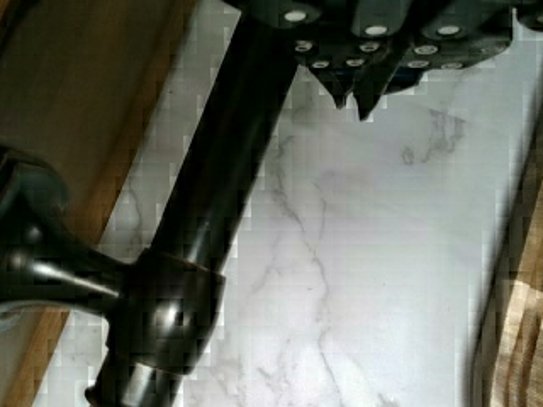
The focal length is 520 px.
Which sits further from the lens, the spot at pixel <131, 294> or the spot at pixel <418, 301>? The spot at pixel <418, 301>.
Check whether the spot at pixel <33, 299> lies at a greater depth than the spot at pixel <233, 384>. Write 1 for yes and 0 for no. 0
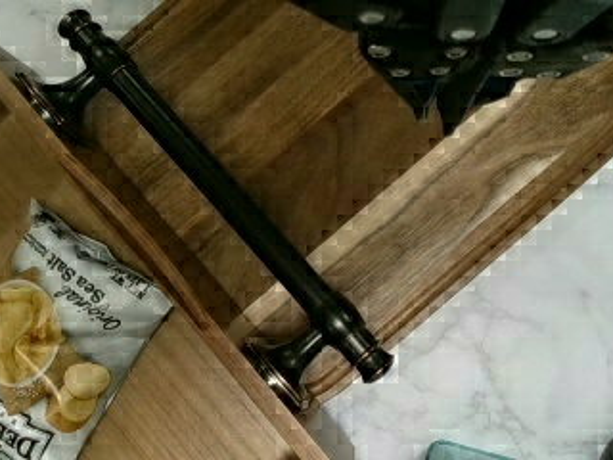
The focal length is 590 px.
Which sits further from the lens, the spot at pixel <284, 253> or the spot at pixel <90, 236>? The spot at pixel <90, 236>.
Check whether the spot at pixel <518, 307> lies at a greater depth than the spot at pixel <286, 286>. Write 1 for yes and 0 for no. 1
